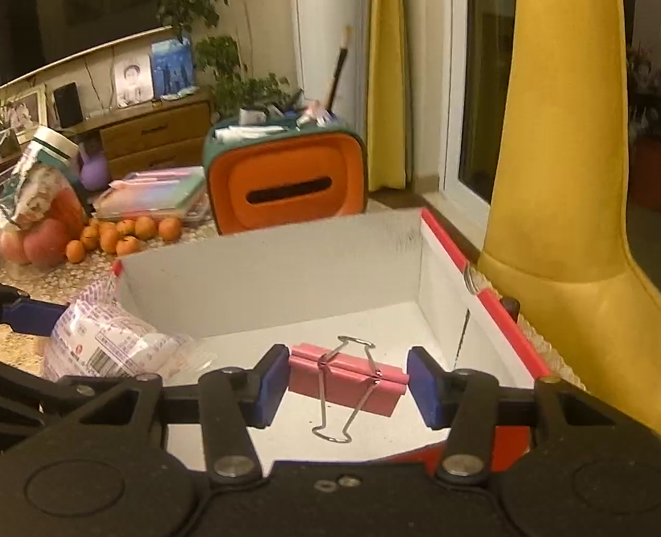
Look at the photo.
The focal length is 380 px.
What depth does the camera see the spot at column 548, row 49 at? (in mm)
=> 295mm.
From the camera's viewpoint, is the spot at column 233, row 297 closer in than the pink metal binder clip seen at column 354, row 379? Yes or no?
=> No.
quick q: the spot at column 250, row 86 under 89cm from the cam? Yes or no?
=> No.
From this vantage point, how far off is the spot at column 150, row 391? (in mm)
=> 81mm.
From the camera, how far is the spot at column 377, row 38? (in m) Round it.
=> 1.26m.
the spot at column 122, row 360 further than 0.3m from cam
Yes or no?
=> No.
